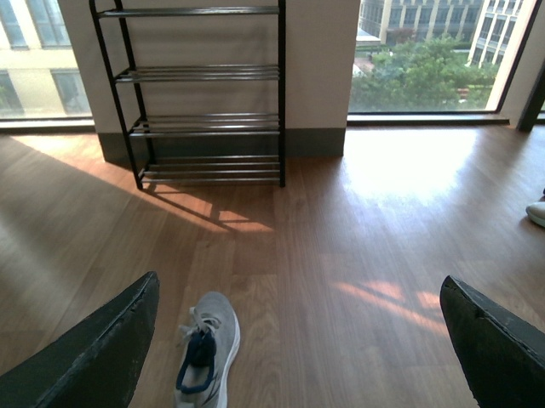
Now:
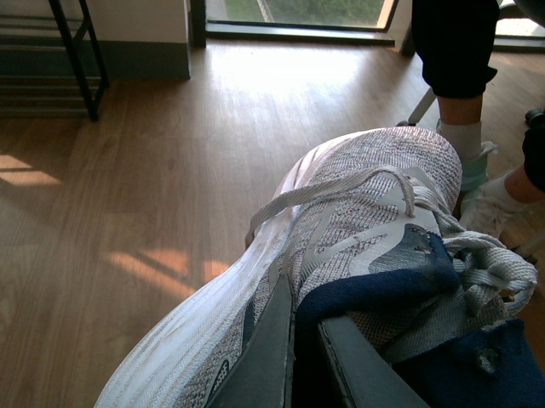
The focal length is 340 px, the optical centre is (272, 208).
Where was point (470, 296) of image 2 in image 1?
on the gripper
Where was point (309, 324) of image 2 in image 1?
on the gripper
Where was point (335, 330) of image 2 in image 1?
on the gripper
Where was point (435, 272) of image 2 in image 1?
on the gripper
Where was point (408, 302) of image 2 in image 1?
on the gripper
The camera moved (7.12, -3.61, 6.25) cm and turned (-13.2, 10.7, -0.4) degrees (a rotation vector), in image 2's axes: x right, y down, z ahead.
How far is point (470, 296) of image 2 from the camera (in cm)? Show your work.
Same point in image 1: it moves with the camera, so can't triangulate
Depth by eye ≈ 9.7 cm
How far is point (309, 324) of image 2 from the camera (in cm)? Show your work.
Same point in image 1: it moves with the camera, so can't triangulate
Depth by eye ≈ 8.0 cm
